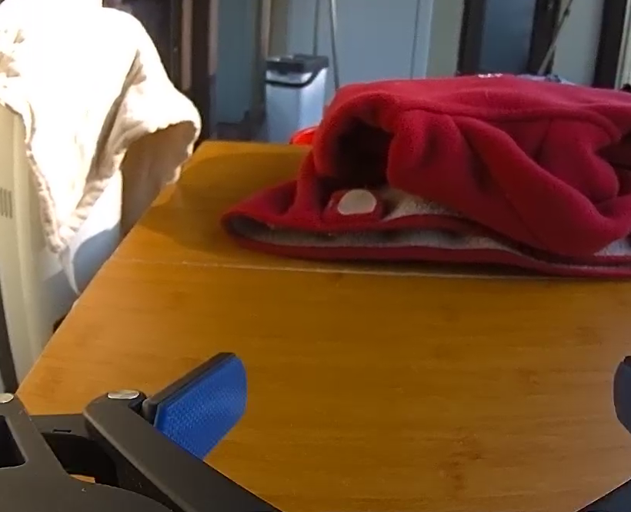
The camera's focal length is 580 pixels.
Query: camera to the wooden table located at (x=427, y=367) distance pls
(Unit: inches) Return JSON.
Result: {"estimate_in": 11.3}
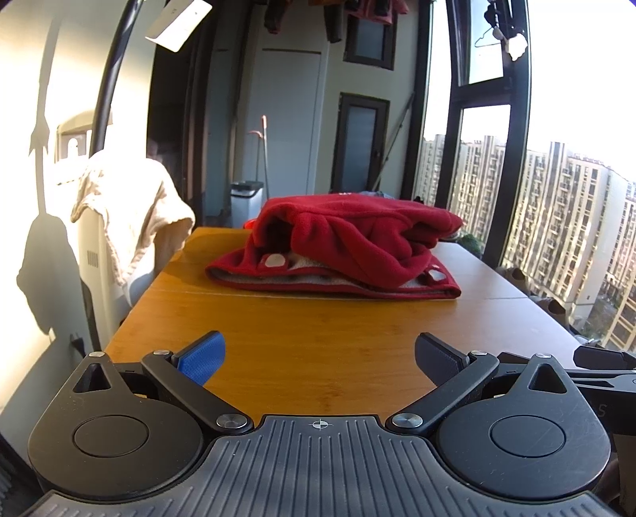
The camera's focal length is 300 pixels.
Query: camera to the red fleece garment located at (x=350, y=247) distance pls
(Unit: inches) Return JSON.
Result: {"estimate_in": 14.5}
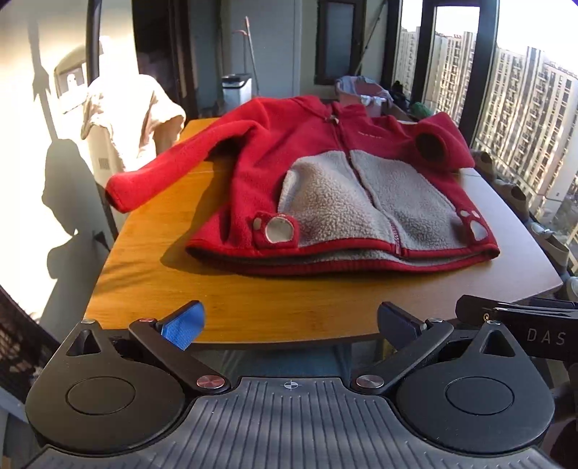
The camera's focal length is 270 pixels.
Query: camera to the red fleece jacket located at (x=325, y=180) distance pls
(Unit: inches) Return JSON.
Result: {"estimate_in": 11.7}
